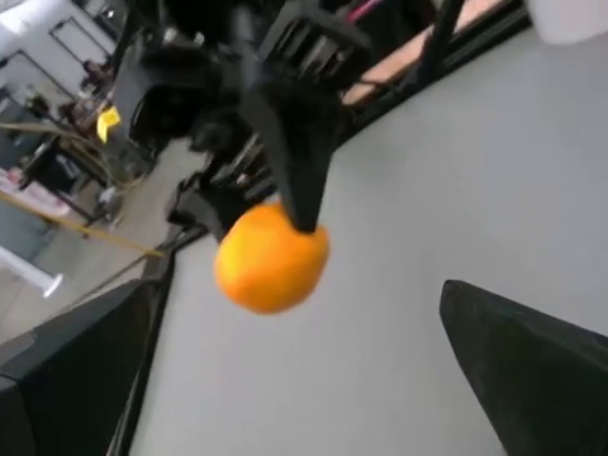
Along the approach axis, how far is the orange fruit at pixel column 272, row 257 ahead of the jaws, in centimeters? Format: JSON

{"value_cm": 8}

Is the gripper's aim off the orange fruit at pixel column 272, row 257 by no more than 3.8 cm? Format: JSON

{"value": true}

